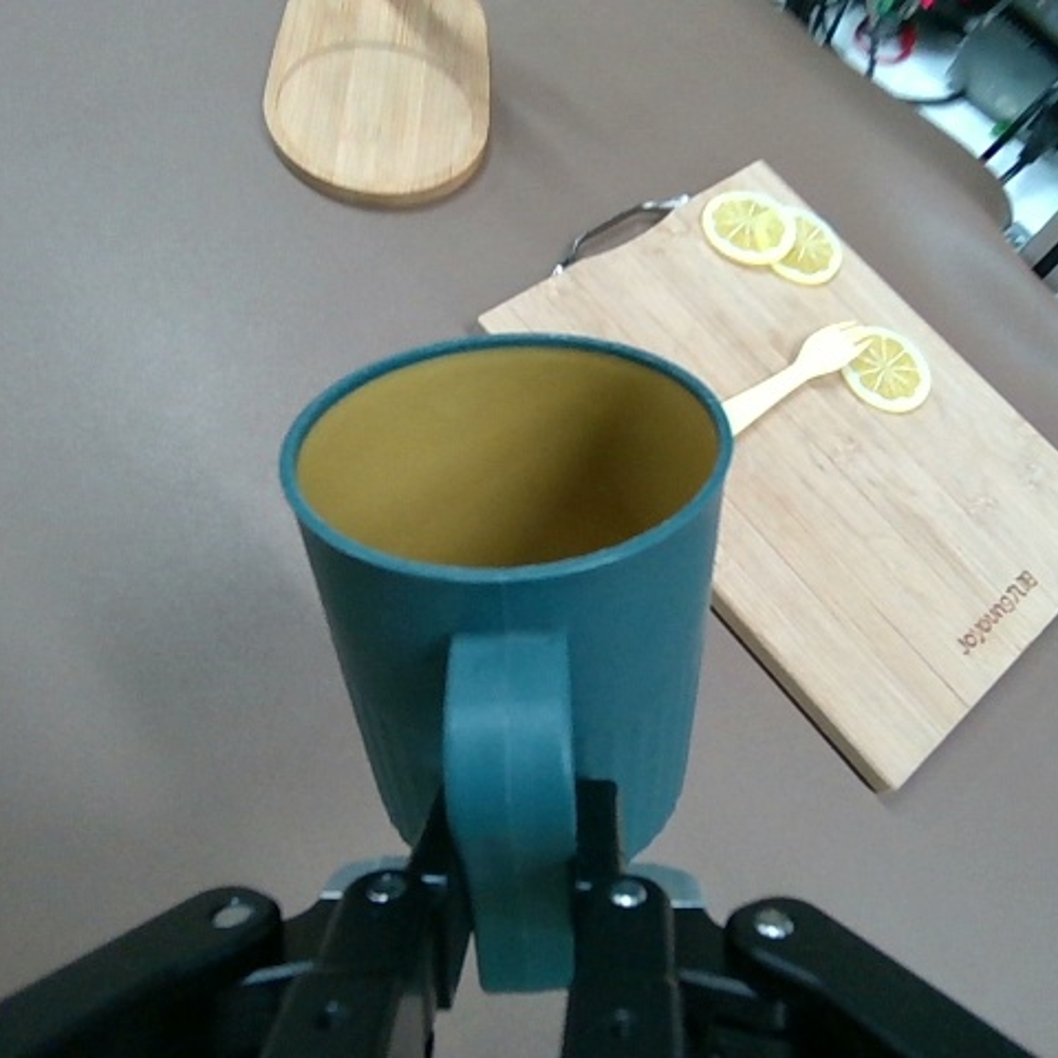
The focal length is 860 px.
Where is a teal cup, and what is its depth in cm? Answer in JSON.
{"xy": [503, 497], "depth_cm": 19.5}
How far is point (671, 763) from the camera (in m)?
0.17
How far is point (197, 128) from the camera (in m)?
0.51
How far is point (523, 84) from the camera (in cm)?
57.5
